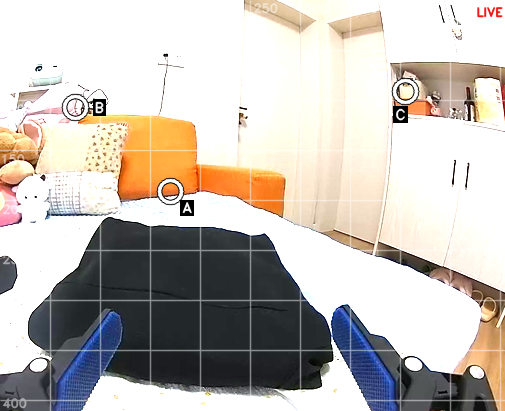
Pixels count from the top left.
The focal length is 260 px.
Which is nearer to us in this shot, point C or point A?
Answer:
Point A, by the look of it.
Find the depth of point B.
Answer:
Roughly 0.960 m.
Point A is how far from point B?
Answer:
Roughly 0.623 m.
